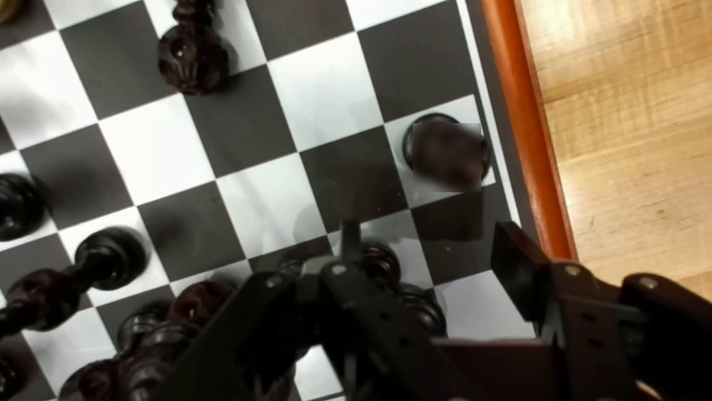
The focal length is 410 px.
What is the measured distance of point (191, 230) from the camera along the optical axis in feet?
0.62

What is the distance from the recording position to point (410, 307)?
0.18m

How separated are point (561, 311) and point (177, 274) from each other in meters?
0.17

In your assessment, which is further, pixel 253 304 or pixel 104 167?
pixel 104 167

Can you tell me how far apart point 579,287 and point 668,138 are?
0.418ft

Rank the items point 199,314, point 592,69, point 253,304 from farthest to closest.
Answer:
point 592,69 > point 199,314 > point 253,304

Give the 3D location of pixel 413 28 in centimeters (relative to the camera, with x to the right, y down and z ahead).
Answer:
(2.3, -7.1, 16.8)

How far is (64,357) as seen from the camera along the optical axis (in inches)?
7.98

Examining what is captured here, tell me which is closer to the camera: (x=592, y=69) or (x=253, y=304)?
(x=253, y=304)

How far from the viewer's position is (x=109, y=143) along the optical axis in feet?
0.59

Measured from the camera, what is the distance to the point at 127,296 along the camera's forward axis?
196mm

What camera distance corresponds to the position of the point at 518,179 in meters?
0.18

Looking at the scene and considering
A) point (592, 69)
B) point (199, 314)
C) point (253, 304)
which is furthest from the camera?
point (592, 69)

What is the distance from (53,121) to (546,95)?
0.22m

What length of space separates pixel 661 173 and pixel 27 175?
0.966 feet

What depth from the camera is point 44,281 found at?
14.4 cm

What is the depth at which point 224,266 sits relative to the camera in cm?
19.2

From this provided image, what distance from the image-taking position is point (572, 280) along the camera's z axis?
0.12m

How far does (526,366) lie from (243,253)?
137 mm

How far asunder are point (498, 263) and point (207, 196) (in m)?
0.13

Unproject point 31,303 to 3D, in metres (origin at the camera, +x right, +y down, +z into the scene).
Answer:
(-0.110, 0.035, 0.138)

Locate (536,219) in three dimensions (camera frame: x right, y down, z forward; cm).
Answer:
(8.1, 0.8, 18.5)
